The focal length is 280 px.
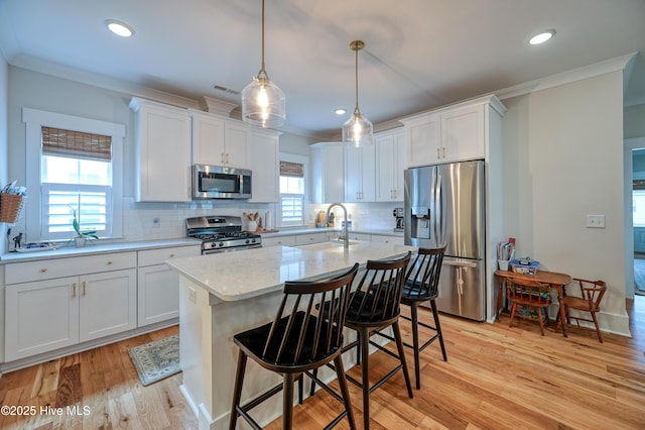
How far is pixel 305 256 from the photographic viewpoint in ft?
6.81

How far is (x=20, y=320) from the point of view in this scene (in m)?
2.24

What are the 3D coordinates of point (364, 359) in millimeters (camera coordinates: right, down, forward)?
(241, 834, 1601)

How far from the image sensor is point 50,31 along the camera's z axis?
2.26 meters

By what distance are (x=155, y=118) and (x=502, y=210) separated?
4261 mm

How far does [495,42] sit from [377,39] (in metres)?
1.05

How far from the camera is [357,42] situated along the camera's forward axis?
94.2 inches

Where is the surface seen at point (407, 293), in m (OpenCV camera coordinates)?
(0.66, 0.61, 2.17)

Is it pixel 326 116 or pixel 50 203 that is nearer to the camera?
pixel 50 203

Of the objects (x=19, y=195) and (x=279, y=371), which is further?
(x=19, y=195)

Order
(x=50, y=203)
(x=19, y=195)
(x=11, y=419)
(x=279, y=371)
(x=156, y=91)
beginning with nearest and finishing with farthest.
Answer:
(x=279, y=371)
(x=11, y=419)
(x=19, y=195)
(x=50, y=203)
(x=156, y=91)

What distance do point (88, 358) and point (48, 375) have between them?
10.5 inches

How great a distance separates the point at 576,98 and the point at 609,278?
1917 mm

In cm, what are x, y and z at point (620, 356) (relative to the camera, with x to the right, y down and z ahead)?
(256, 122, 239)

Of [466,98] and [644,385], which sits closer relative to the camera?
[644,385]

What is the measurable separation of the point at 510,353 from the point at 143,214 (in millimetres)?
4105

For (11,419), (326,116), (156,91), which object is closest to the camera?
(11,419)

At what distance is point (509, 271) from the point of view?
10.7 feet

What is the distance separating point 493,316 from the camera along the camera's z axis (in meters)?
3.18

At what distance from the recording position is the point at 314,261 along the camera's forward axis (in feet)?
6.23

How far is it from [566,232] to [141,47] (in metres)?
4.69

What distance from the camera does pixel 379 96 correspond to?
3590 millimetres

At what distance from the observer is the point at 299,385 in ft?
5.86
